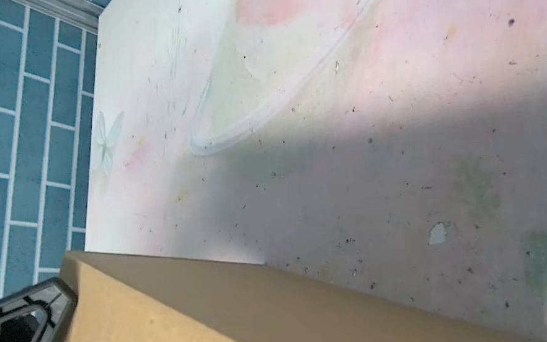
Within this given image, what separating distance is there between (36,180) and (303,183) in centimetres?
54.2

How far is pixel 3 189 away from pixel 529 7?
695 millimetres

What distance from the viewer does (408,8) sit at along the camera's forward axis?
0.27m

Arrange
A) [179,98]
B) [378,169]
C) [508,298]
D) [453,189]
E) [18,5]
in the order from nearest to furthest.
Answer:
[508,298] < [453,189] < [378,169] < [179,98] < [18,5]

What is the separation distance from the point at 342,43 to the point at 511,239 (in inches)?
6.84

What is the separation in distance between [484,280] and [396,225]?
0.06m

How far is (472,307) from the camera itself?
0.20 m

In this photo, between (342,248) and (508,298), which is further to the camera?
(342,248)

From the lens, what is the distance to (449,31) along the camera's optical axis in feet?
0.78

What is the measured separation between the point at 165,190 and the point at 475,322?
1.186 feet

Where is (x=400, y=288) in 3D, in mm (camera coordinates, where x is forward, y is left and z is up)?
(230, -74, -64)

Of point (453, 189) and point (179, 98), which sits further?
point (179, 98)

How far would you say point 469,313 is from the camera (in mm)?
197

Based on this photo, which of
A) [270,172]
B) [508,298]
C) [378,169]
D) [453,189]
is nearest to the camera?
[508,298]

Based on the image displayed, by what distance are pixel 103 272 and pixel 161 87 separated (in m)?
0.37

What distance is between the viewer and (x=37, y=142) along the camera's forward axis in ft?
2.31

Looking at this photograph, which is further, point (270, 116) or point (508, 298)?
point (270, 116)

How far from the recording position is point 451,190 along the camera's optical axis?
8.60 inches

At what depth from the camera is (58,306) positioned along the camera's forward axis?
20.5 cm

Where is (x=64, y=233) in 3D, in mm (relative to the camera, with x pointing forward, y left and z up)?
(695, 326, -99)

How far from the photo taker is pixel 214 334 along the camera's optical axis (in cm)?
11.3

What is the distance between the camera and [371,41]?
0.28 m

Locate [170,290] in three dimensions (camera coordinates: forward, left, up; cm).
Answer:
(16.0, 3.8, -4.4)
